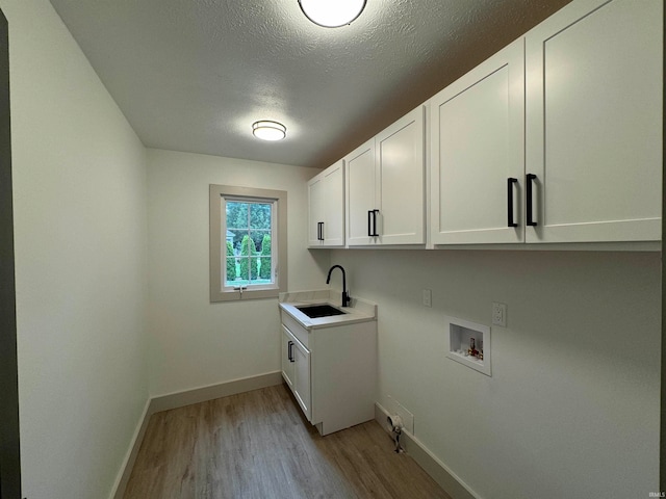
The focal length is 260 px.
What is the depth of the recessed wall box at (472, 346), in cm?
147.9
